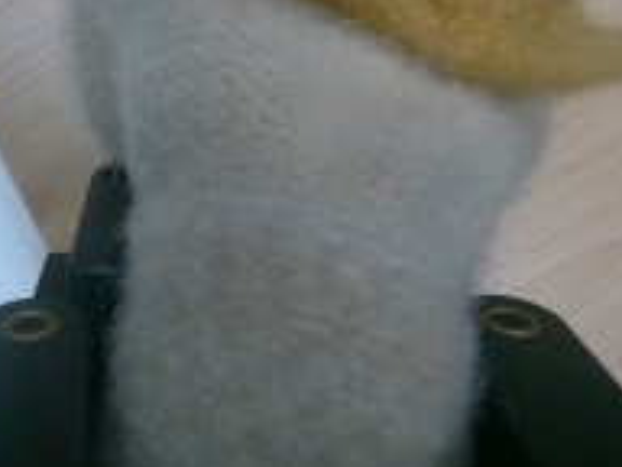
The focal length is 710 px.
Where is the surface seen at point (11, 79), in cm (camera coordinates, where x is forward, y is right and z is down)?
(24.8, -11.2, -5.8)

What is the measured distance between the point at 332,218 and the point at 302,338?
0.48 inches

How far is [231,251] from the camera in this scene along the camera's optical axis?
0.227ft

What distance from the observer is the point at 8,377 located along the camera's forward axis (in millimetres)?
67

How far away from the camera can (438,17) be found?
80 mm

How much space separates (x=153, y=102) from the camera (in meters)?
0.077

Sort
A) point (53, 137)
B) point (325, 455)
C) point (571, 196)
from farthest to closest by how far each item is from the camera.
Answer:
point (571, 196) > point (53, 137) > point (325, 455)

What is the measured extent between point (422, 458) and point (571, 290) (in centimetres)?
24.6

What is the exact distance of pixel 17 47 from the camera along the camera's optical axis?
250 mm

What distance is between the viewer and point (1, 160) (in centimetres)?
24.4

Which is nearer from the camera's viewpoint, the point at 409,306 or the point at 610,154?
the point at 409,306

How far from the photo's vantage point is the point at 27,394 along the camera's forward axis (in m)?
0.065

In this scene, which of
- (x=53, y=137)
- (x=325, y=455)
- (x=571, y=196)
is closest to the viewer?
(x=325, y=455)

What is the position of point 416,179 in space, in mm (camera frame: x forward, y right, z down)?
(76, 10, -6)

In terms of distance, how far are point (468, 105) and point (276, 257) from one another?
2.9cm

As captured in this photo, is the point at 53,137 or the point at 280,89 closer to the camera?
the point at 280,89

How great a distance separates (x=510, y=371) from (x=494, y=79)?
1.26 inches

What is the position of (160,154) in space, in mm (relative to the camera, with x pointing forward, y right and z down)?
(77, -17, -9)

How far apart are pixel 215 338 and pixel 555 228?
0.254 metres

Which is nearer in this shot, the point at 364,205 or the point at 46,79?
the point at 364,205

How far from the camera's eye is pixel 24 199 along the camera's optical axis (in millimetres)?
246

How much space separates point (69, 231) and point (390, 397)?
0.205 meters

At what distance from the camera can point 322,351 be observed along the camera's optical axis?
0.220 feet
